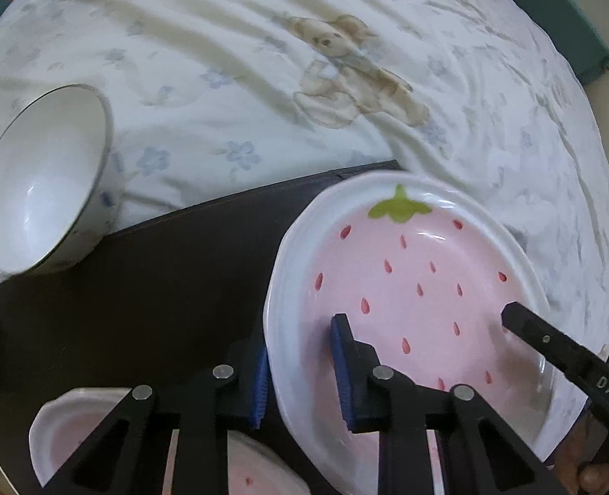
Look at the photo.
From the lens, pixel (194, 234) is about 5.8 inches away.
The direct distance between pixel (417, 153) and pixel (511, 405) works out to 7.5 inches.
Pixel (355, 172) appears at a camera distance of 6.8 inches.
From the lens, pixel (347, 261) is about 5.8 inches away.
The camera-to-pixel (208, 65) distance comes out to 6.3 inches.
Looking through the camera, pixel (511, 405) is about 4.4 inches away.
